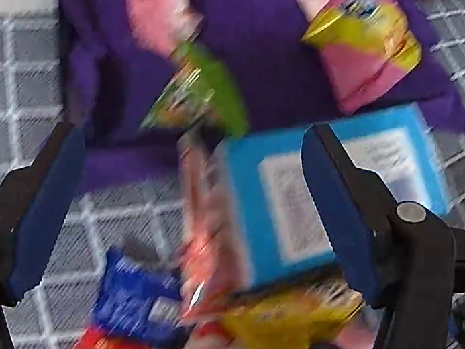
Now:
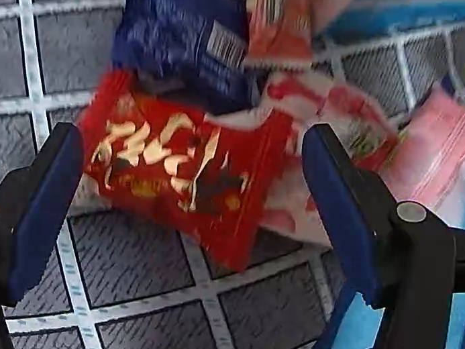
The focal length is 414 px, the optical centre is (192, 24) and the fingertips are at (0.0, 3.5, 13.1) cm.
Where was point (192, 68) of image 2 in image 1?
[139, 332]
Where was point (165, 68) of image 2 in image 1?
[122, 331]
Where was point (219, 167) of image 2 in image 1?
out of view
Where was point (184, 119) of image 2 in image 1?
out of view
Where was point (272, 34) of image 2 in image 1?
[196, 309]
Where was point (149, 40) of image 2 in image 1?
[113, 316]
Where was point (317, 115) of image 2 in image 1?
[226, 346]
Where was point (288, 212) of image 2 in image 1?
out of view
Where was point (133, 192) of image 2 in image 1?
out of view
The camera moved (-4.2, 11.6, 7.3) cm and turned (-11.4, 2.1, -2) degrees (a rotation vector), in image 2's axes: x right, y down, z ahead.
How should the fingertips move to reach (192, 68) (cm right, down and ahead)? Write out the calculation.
In image 1: (139, 332)
Lens distortion: too large to triangulate
Depth by eye ≈ 14.3 cm
Right of the camera = (x − centre x) × depth / focal length = (192 − 192) × 14.3 / 414 = 0.0 cm
Down from the camera = (y − centre y) × depth / focal length = (68 − 24) × 14.3 / 414 = 1.5 cm
From the fingertips = (right, down, depth) − fingertips = (0.0, 1.5, 14.3) − (0.0, 3.5, 13.1) = (0.0, -2.0, 1.2) cm
Between the fingers? no
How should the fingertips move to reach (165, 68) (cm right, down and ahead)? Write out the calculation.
In image 1: (122, 331)
Lens distortion: too large to triangulate
Depth by eye ≈ 14.0 cm
Right of the camera = (x − centre x) × depth / focal length = (165 − 192) × 14.0 / 414 = -0.9 cm
Down from the camera = (y − centre y) × depth / focal length = (68 − 24) × 14.0 / 414 = 1.5 cm
From the fingertips = (right, down, depth) − fingertips = (-0.9, 1.5, 14.0) − (0.0, 3.5, 13.1) = (-0.9, -2.0, 0.9) cm
Between the fingers? maybe
